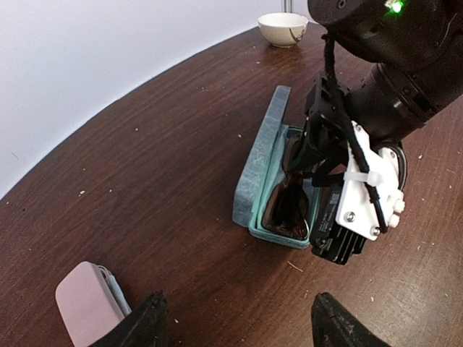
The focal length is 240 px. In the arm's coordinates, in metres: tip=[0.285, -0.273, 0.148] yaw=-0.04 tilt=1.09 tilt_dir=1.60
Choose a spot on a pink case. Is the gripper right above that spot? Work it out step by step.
Pink case: pixel (90, 311)
Going straight down, the gripper lands at: (256, 326)
Gap right in the image ≈ -0.156 m
Gap up in the image ≈ -0.004 m
Image right, in the arm's axes = (cos(yaw), sin(yaw)) = (cos(-0.04), sin(-0.04)) = (0.999, -0.040)
Image up, in the arm's axes = (-sin(yaw), cos(yaw)) = (0.040, 0.999)
Move = gap right · image right + gap up · image up = -0.156 · (0.999, -0.040) + (-0.004) · (0.040, 0.999) = (-0.156, 0.002) m
New position = tip + move = (0.285, -0.273) + (-0.156, 0.002) = (0.129, -0.271) m
Length of the move = √((-0.156)² + 0.002²) = 0.156 m
Lined up (within 0.02 m)? 0.156 ≥ 0.02, so no
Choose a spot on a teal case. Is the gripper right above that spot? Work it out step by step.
Teal case: pixel (257, 229)
Going straight down, the gripper lands at: (256, 326)
Gap right in the image ≈ 0.004 m
Gap up in the image ≈ 0.095 m
Image right, in the arm's axes = (cos(yaw), sin(yaw)) = (cos(-0.04), sin(-0.04)) = (0.999, -0.040)
Image up, in the arm's axes = (-sin(yaw), cos(yaw)) = (0.040, 0.999)
Move = gap right · image right + gap up · image up = 0.004 · (0.999, -0.040) + 0.095 · (0.040, 0.999) = (0.008, 0.095) m
New position = tip + move = (0.285, -0.273) + (0.008, 0.095) = (0.293, -0.178) m
Length of the move = √(0.008² + 0.095²) = 0.095 m
Lined up (within 0.02 m)? 0.095 ≥ 0.02, so no
